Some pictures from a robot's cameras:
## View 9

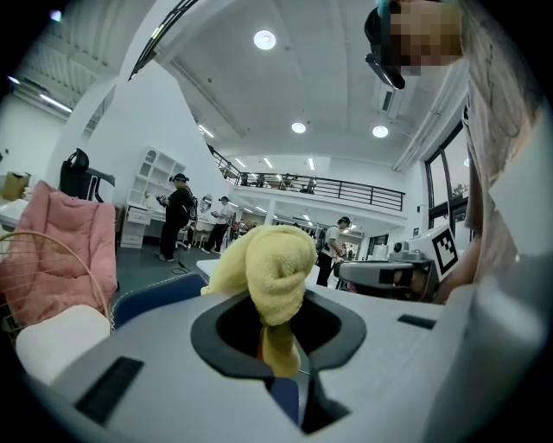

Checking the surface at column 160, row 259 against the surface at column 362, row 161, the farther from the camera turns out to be the surface at column 362, row 161.
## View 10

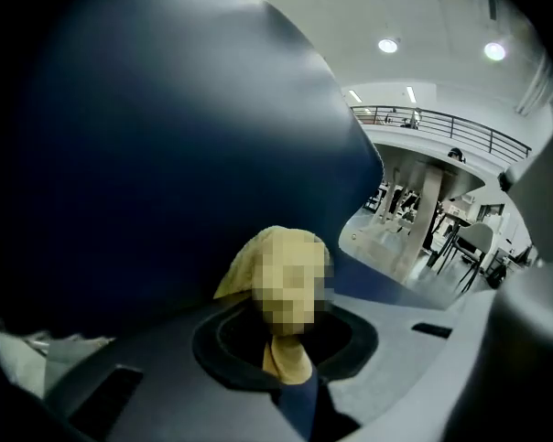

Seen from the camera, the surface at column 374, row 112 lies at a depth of 3.64 meters.
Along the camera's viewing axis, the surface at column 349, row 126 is 0.22 meters out.
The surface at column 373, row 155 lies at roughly 0.28 meters from the camera.
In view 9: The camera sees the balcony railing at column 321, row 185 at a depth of 5.31 meters.
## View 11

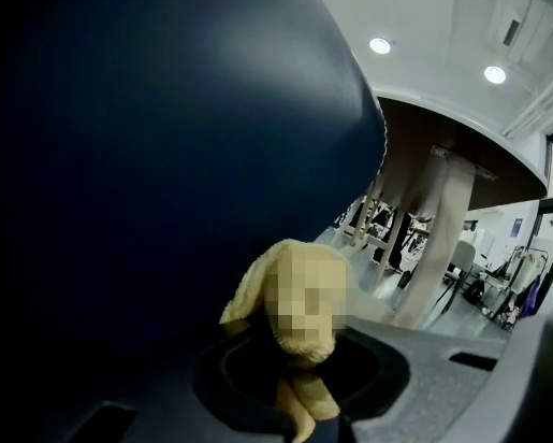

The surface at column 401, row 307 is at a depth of 0.20 meters.
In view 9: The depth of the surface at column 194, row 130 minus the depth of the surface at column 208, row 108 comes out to -2.13 meters.
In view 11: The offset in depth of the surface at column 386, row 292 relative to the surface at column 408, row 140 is 1.15 meters.
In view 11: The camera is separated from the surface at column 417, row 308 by 0.18 meters.
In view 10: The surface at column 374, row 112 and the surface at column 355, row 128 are 6.17 meters apart.
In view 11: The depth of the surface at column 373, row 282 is 1.04 meters.
